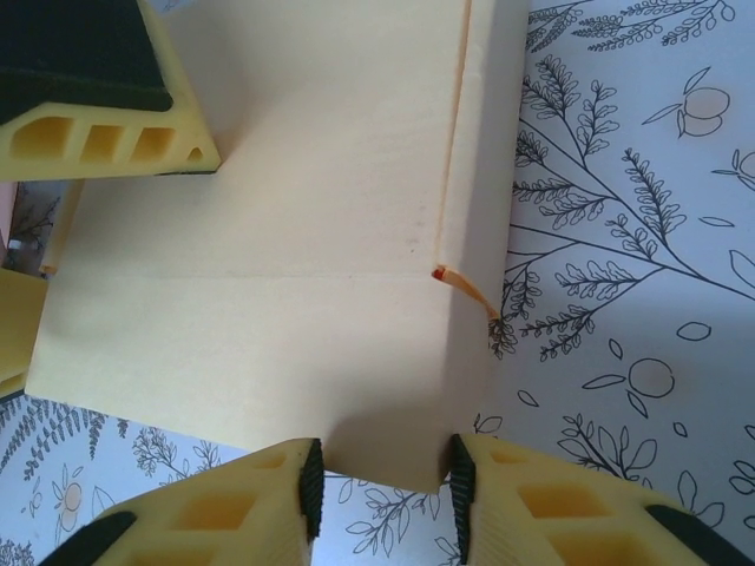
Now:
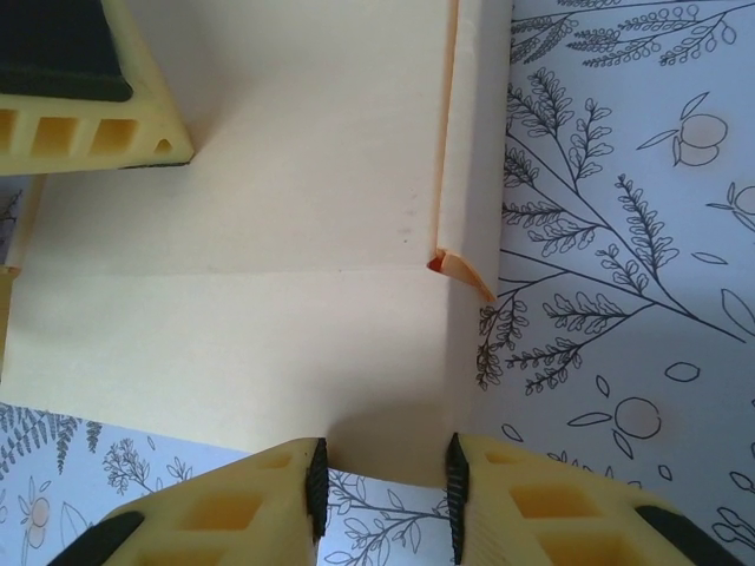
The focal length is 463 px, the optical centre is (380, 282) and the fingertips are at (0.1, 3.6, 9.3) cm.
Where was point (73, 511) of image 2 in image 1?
[104, 494]
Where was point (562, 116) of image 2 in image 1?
[569, 98]
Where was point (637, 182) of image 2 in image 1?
[643, 154]
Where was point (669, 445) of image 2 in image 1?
[683, 402]
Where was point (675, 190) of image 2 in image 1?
[681, 160]
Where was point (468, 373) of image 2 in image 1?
[480, 353]
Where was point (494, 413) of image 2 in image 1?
[510, 381]
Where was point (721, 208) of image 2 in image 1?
[726, 173]
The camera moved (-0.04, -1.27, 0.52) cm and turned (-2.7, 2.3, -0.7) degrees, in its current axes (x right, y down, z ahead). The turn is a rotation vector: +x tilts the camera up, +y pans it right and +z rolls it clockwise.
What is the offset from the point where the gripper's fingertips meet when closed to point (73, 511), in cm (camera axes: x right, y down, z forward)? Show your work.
Match in image 1: (104, 494)
Lens distortion: small
With the camera's turn undone = (104, 494) rotated by (2.7, -2.3, 0.7) degrees = (82, 470)
Parallax in y = 470 − 511 = -41 px
Pixels from centre = 470 − 282 = 188 px
Depth = (focal length × move down − pixels from centre × move ahead) / parallax = (463 × (-1.27) − 188 × 0.52) / (-41) = (-588.01 − 97.76) / (-41) = -685.77 / (-41) = 16.7 cm
Right of the camera ≈ -11.3 cm
Down from the camera ≈ 8.4 cm
From the fingertips = (right, down, depth) − fingertips = (-11.3, 8.4, 16.7) − (0.1, 3.6, 9.3) = (-11.4, 4.8, 7.4) cm
Between the fingers? no
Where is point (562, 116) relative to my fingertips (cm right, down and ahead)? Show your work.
Match in image 1: (569, 98)
Lens distortion: small
With the camera's turn undone = (569, 98) rotated by (2.7, -2.3, 0.7) degrees = (554, 78)
Parallax in y = 78 − 116 = -38 px
Pixels from centre = 78 − 282 = -204 px
Depth = (focal length × move down − pixels from centre × move ahead) / parallax = (463 × (-1.27) − (-204) × 0.52) / (-38) = (-588.01 − (-106.08)) / (-38) = -481.93 / (-38) = 12.7 cm
Right of the camera = (x − centre x) × depth / focal length = (562 − 380) × 12.7 / 463 = 5.0 cm
Down from the camera = (y − centre y) × depth / focal length = (116 − 282) × 12.7 / 463 = -4.6 cm
From the fingertips = (right, down, depth) − fingertips = (5.0, -4.6, 12.7) − (0.1, 3.6, 9.3) = (4.9, -8.2, 3.4) cm
Between the fingers? no
